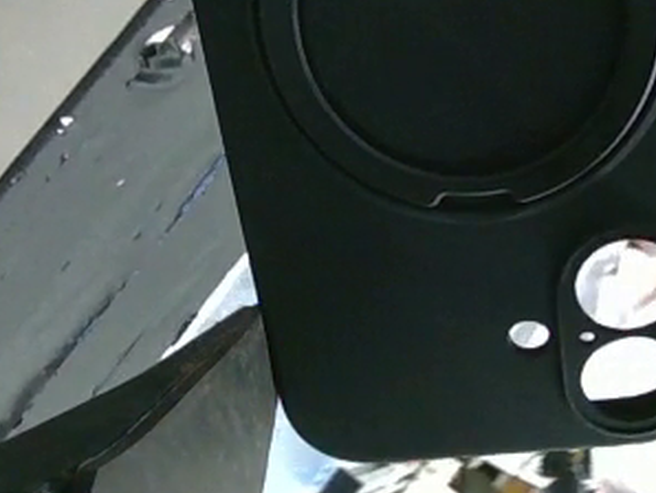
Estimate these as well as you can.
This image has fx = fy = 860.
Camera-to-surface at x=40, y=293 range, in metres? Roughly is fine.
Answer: About 0.24 m
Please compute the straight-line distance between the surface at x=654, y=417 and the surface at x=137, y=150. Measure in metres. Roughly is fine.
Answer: About 0.15 m
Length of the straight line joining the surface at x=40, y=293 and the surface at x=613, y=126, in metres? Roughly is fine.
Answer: About 0.18 m
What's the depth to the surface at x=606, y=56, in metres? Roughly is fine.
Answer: About 0.11 m
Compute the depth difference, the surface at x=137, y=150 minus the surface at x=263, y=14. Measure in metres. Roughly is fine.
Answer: About 0.12 m
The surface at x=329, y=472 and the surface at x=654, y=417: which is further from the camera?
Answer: The surface at x=329, y=472
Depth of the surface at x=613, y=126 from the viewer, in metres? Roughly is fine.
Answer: About 0.11 m
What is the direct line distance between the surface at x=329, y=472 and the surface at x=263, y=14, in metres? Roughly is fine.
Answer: About 0.58 m
